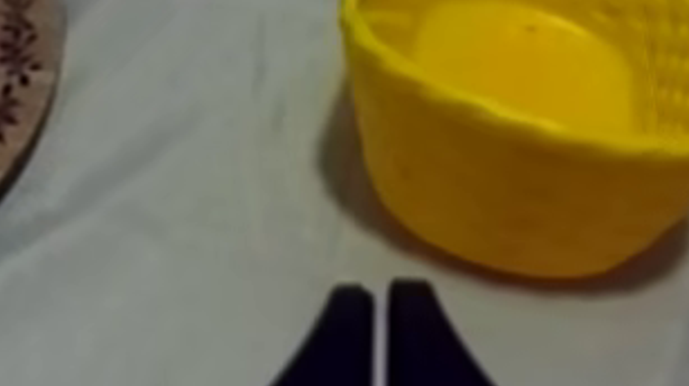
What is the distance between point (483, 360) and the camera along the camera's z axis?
13.76 inches

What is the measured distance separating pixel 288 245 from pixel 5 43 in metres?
0.183

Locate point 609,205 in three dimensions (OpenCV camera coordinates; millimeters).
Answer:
(100, 6, 322)

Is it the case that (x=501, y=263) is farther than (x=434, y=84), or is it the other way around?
(x=501, y=263)

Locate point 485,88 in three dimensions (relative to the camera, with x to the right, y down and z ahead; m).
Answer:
(0.075, -0.055, 0.456)

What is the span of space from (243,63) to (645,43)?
0.721ft

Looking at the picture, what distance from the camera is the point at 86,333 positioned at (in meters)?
0.337

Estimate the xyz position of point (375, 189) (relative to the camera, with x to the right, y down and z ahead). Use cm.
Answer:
(1.5, -0.2, 40.3)

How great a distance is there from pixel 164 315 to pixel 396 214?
0.354 ft

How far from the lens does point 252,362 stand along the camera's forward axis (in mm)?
339

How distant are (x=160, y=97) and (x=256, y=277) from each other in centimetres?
11.4

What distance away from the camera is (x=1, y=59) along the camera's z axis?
41.3 cm

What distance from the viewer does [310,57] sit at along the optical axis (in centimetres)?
45.7

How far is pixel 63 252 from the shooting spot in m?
0.360

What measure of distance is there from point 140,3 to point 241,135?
11.4cm

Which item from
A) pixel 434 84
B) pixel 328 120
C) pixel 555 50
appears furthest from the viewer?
pixel 555 50

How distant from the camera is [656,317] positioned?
374 millimetres

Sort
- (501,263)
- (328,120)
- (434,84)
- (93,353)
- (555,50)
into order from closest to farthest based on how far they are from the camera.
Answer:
(434,84)
(93,353)
(501,263)
(328,120)
(555,50)

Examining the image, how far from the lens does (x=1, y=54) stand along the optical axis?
1.362 ft

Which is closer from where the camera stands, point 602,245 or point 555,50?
point 602,245

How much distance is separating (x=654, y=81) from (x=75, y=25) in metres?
0.314

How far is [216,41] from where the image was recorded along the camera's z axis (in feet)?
1.491
